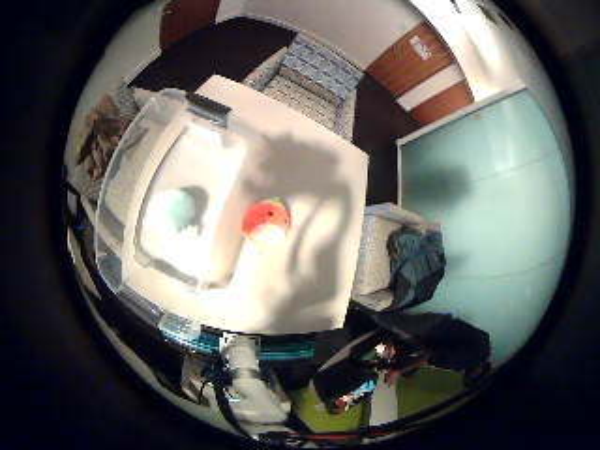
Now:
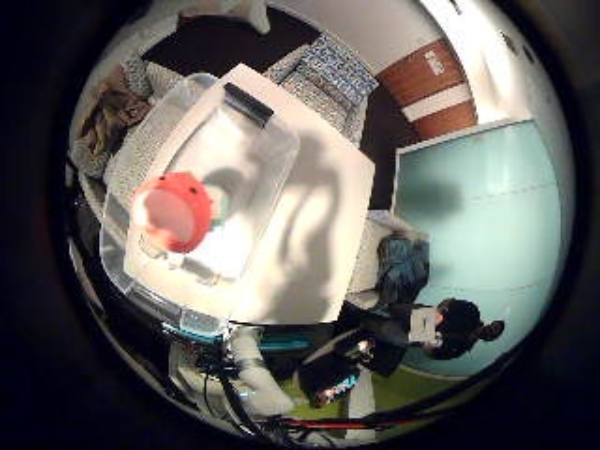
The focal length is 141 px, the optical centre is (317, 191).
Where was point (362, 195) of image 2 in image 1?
[360, 193]
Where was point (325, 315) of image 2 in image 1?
[327, 323]
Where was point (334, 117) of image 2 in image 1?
[324, 115]
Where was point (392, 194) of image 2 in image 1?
[398, 186]
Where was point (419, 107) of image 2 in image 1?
[413, 95]
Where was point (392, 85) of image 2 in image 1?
[383, 76]
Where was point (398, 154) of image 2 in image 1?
[399, 145]
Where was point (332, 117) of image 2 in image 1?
[322, 115]
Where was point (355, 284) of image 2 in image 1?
[367, 284]
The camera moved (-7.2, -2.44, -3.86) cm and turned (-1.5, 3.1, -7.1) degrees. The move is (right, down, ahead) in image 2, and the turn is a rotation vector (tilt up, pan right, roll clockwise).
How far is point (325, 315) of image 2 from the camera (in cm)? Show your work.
Same point in image 1: (327, 323)
Lens distortion: too large to triangulate
Estimated depth ~ 46.1 cm
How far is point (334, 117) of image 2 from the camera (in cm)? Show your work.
Same point in image 1: (324, 115)
Lens distortion: small
With the camera's turn undone = (324, 115) rotated by (1.5, -3.1, 7.1) degrees = (326, 111)
Parallax in x = 326 - 334 = -8 px, too small to triangulate
Estimated depth ~ 110.0 cm
